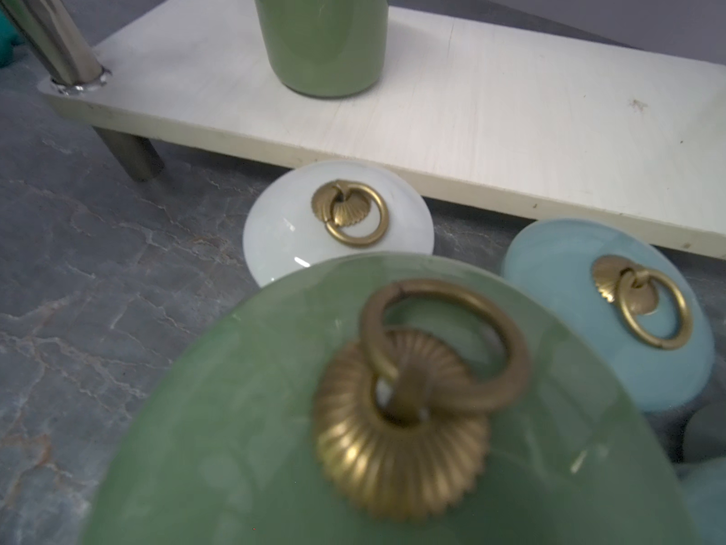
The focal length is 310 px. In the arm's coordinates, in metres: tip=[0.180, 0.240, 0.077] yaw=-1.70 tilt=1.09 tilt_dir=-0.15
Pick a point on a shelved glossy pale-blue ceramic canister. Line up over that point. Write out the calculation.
Shelved glossy pale-blue ceramic canister: pixel (598, 277)
Spot straight below the gripper: (386, 439)
Gap right in the image ≈ 0.073 m
Gap up in the image ≈ 0.045 m
Image right, in the arm's axes = (cos(yaw), sin(yaw)) = (cos(-1.70), sin(-1.70)) = (-0.129, -0.992)
Image up, in the arm's axes = (-sin(yaw), cos(yaw)) = (0.992, -0.129)
Move = gap right × image right + gap up × image up = 0.073 × (-0.129, -0.992) + 0.045 × (0.992, -0.129) = (0.035, -0.078) m
Goal = tip + move = (0.180, 0.240) + (0.035, -0.078) = (0.215, 0.162) m
Length of the move = √(0.035² + (-0.078)²) = 0.085 m
Already lined up (within 0.02 m)? 0.085 ≥ 0.02, so no
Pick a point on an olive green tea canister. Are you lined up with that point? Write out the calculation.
Olive green tea canister: pixel (323, 37)
Spot straight below the gripper: (386, 439)
Gap right in the image ≈ -0.036 m
Gap up in the image ≈ 0.171 m
Image right, in the arm's axes = (cos(yaw), sin(yaw)) = (cos(-1.70), sin(-1.70)) = (-0.129, -0.992)
Image up, in the arm's axes = (-sin(yaw), cos(yaw)) = (0.992, -0.129)
Move = gap right × image right + gap up × image up = -0.036 × (-0.129, -0.992) + 0.171 × (0.992, -0.129) = (0.174, 0.014) m
Goal = tip + move = (0.180, 0.240) + (0.174, 0.014) = (0.354, 0.254) m
Length of the move = √(0.174² + 0.014²) = 0.175 m
Lined up (within 0.02 m)? 0.175 ≥ 0.02, so no
